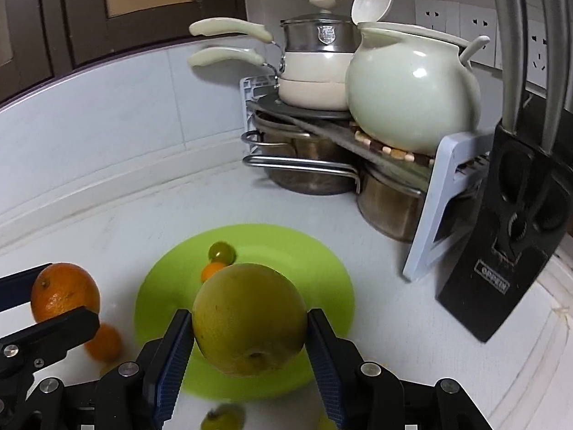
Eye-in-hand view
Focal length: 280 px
A gripper closing on the big yellow-green fruit near (250, 325) needs an opening of about 1.8 inches.
From the viewpoint of this photo, the small green fruit near (222, 426) is 6.8 inches away.
In the comparison between the plate and the big yellow-green fruit near (250, 325), the closer to the camera is the big yellow-green fruit.
